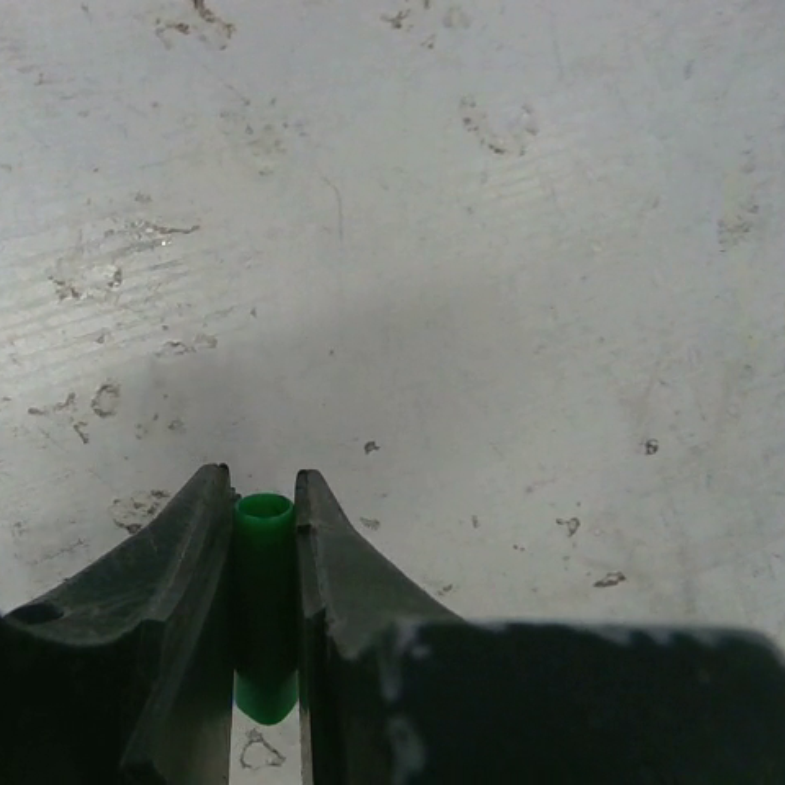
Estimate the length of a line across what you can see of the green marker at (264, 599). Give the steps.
True span ≈ 4.2 cm
Edges: (263, 494), (267, 723)
Span in the image = √((267 - 263)² + (723 - 494)²) = 229 px
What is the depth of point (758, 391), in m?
0.233
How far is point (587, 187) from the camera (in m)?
0.217
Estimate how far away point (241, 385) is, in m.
0.199
